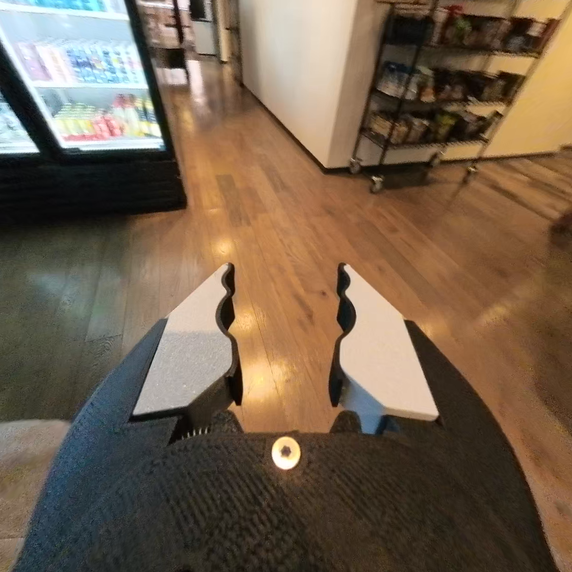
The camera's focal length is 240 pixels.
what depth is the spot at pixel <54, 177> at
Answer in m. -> Around 1.54m
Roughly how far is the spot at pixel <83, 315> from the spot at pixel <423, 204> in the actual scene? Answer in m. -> Around 2.77m
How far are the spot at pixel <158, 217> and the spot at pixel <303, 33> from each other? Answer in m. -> Around 2.41m
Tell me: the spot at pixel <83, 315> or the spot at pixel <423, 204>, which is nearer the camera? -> The spot at pixel <83, 315>
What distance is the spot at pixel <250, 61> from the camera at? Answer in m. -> Around 4.27m
